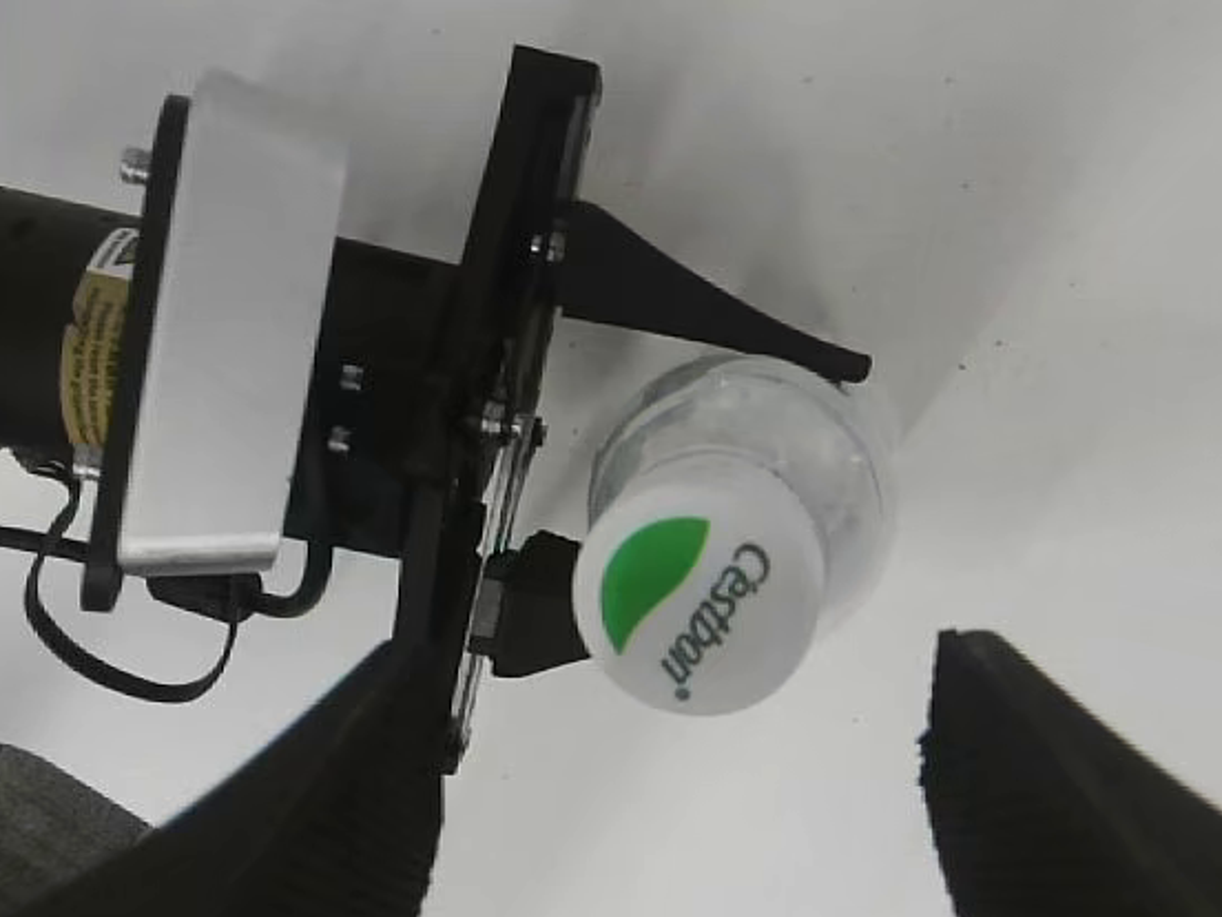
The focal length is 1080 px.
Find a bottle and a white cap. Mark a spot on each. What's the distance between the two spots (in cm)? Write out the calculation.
Bottle: at (740, 486), depth ≈ 14.1 cm
White cap: at (700, 574), depth ≈ 13.7 cm
Gap across the image ≈ 1.2 cm
Depth gap = 14.1 - 13.7 = 0.4 cm
Total distance = sqrt(gap across the image^2 + depth gap^2) = sqrt(1.2^2 + 0.4^2) = 1.3 cm
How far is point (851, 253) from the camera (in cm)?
30.3
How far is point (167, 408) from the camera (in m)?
0.157
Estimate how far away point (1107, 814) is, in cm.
8.2
